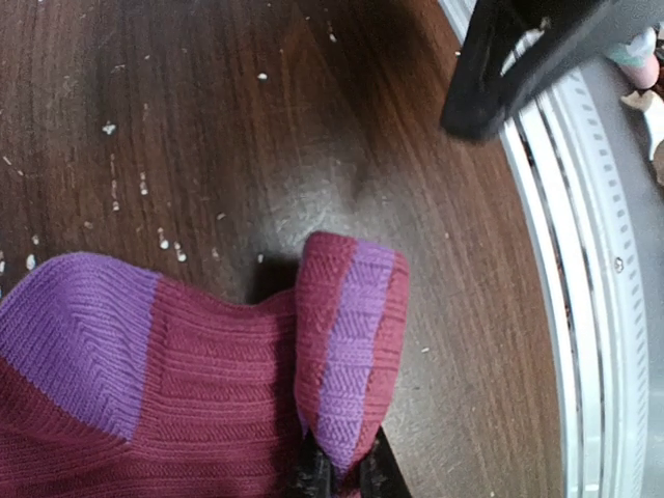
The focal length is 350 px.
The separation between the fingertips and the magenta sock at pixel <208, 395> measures 1.6 in.
